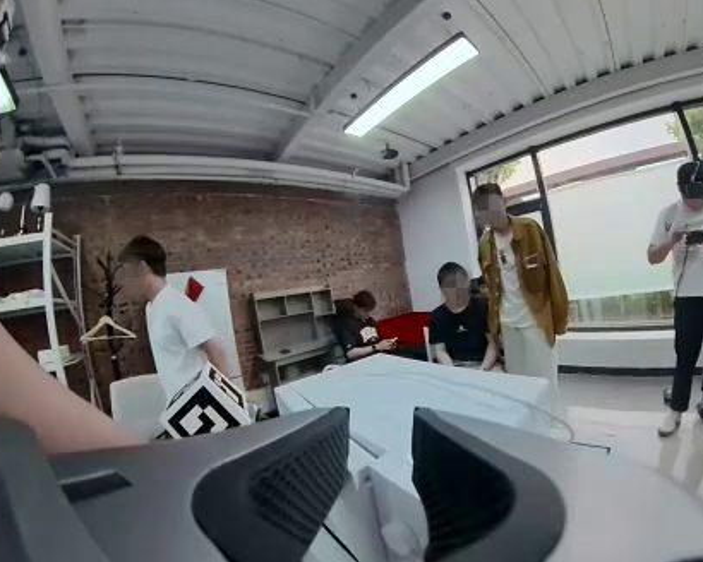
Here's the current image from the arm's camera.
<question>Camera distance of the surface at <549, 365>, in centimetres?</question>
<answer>About 129.0 cm.</answer>
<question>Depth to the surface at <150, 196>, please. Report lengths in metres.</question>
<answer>Roughly 2.207 m from the viewpoint.</answer>
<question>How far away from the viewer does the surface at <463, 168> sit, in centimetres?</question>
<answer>307.5 cm, roughly.</answer>
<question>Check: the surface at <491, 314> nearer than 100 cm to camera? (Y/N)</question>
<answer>N.</answer>
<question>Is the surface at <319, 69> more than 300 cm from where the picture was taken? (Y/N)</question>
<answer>N.</answer>
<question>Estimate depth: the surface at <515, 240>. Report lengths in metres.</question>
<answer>It's about 1.360 m away.</answer>
